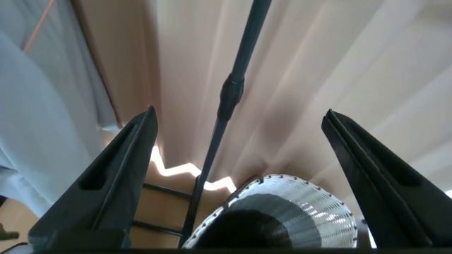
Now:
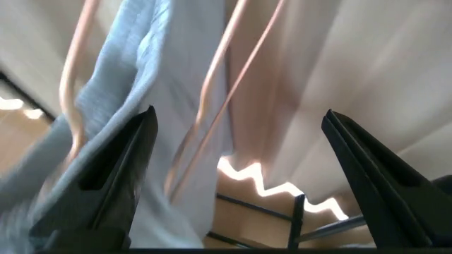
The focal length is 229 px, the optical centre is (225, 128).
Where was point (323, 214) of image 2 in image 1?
[220, 192]
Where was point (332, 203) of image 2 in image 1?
[228, 181]
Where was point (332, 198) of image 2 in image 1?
[228, 177]
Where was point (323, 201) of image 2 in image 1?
[219, 179]
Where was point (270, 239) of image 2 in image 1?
[169, 217]
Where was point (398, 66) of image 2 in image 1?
[231, 25]
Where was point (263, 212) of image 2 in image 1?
[163, 192]
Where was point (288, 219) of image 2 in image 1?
[187, 198]
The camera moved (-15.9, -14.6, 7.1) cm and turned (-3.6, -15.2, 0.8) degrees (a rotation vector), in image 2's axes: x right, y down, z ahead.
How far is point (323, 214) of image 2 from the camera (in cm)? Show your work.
Match in image 1: (220, 192)
Lens distortion: small
Corrected for the turn = (220, 192) rotated by (3.6, 15.2, -0.8) degrees = (282, 178)
Shift in x = 282 - 323 = -41 px
Pixels from centre = 282 - 225 = 57 px
Depth = (focal length * move right - pixels from centre * move ahead) / shift = (229 * (-15.9) - 57 * 7.1) / (-41) = (-3641.1 - 404.7) / (-41) = -4045.8 / (-41) = 98.7 cm
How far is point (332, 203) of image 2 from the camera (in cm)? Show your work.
Match in image 1: (228, 181)
Lens distortion: small
Corrected for the turn = (228, 181) rotated by (3.6, 15.2, -0.8) degrees = (291, 167)
Shift in x = 291 - 332 = -41 px
Pixels from centre = 291 - 225 = 66 px
Depth = (focal length * move right - pixels from centre * move ahead) / shift = (229 * (-15.9) - 66 * 7.1) / (-41) = (-3641.1 - 468.6) / (-41) = -4109.7 / (-41) = 100.2 cm
